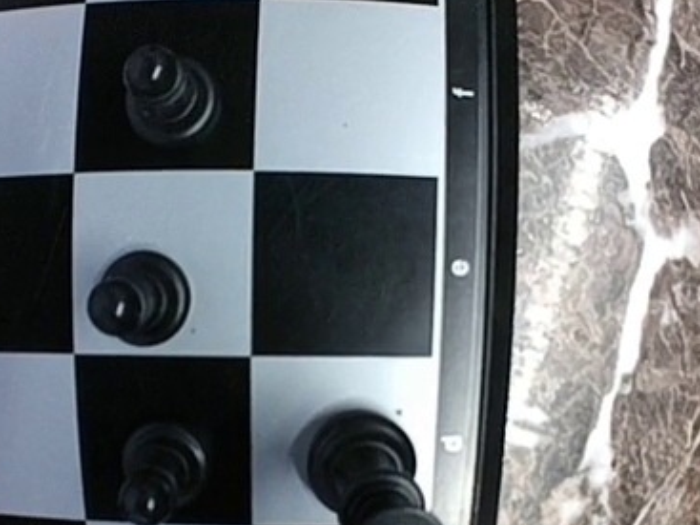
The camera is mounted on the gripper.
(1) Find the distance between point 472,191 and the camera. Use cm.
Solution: I'd say 11.3 cm.
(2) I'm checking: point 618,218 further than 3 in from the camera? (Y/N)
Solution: Y
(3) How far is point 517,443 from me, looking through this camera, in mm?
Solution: Point 517,443 sits about 133 mm away.
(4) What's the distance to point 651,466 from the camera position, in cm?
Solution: Its depth is about 13.7 cm.
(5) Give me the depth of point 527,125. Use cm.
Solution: 13.2 cm or so.
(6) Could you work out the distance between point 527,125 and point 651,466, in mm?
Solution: Close to 82 mm.
